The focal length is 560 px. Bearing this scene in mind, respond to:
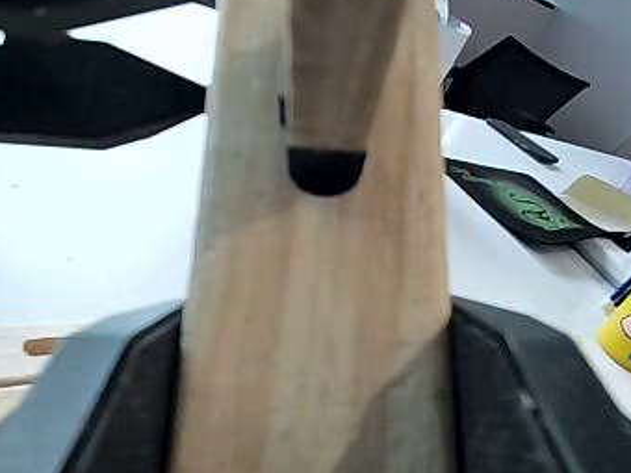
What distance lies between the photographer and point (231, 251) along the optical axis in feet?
0.288

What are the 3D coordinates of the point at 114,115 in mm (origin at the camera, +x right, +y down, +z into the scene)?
(-51, -30, 144)

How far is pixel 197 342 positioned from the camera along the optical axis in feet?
0.272

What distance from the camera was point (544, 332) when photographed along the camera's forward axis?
7.8 cm

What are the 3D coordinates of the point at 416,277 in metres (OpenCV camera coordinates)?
(0.016, 0.007, 0.089)

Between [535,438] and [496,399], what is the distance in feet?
0.038

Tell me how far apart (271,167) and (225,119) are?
0.039 feet

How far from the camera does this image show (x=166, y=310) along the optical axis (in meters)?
0.088

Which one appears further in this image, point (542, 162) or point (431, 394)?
point (542, 162)

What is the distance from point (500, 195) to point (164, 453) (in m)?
0.829

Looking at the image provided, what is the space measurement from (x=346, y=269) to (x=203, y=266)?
2.2 cm

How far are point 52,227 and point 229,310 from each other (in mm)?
312

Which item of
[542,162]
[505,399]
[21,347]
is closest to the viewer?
[505,399]

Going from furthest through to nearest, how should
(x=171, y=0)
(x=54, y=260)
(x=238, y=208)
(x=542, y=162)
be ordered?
1. (x=542, y=162)
2. (x=54, y=260)
3. (x=171, y=0)
4. (x=238, y=208)

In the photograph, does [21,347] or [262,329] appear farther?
[21,347]

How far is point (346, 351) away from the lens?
0.083 metres

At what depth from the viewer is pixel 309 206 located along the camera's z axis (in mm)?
89

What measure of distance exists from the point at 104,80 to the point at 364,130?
0.293 ft

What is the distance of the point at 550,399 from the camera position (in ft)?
0.211

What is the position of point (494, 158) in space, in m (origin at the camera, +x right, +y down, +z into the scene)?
(0.314, -0.134, 1.019)

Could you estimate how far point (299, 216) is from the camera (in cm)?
8.9

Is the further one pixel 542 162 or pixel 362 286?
pixel 542 162

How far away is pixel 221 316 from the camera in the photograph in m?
0.084
